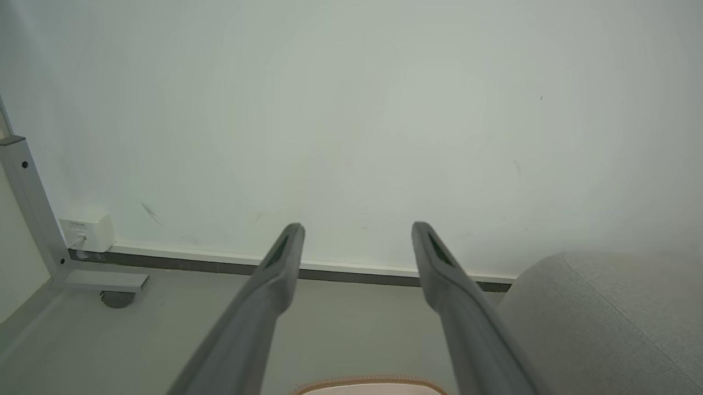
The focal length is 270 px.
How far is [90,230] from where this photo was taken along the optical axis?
615 mm

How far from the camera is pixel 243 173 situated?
63.1cm

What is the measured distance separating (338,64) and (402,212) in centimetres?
38.8

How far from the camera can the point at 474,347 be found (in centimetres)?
6.1

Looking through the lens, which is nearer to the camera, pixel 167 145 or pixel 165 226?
pixel 167 145

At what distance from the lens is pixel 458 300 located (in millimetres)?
71

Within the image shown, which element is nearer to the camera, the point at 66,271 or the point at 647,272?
the point at 647,272

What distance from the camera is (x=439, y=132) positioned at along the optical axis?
2.041 feet

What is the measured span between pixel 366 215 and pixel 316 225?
137 millimetres

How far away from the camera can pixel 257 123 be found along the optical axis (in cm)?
57.9

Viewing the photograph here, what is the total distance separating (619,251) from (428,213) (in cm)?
72.2

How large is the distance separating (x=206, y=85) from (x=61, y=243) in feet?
1.523

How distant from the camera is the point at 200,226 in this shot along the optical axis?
2.262ft

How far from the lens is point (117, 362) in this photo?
1.672 ft

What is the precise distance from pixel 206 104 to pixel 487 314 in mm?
640

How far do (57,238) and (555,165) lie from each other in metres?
1.181

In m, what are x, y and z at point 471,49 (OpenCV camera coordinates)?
(0.245, -0.330, 0.542)

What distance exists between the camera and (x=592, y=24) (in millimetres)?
531

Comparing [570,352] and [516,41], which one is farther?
[516,41]

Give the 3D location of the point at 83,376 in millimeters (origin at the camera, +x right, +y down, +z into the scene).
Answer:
(-512, 320, 474)

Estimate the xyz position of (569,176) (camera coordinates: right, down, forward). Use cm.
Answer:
(58.6, -8.9, 70.7)
